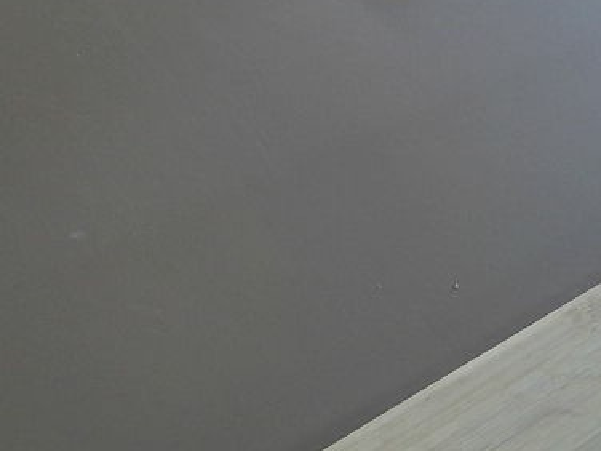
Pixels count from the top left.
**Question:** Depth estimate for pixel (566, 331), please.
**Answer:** 403 millimeters

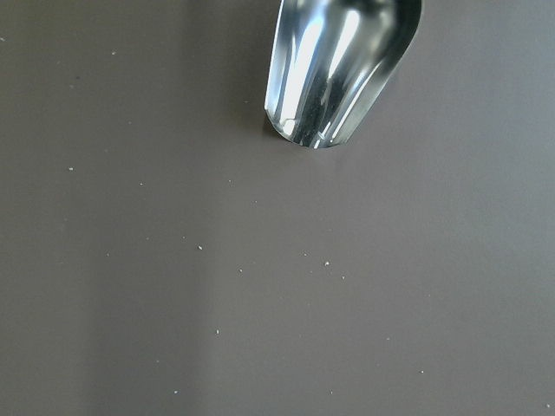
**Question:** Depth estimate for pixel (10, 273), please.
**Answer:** 316 millimeters

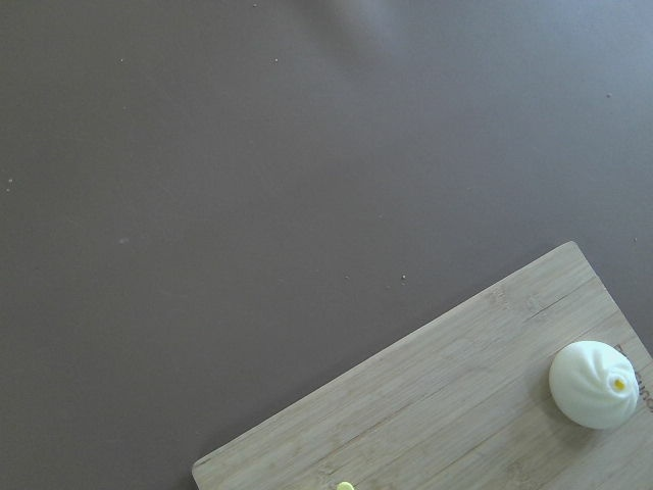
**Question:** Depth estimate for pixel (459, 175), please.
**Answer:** 401 millimeters

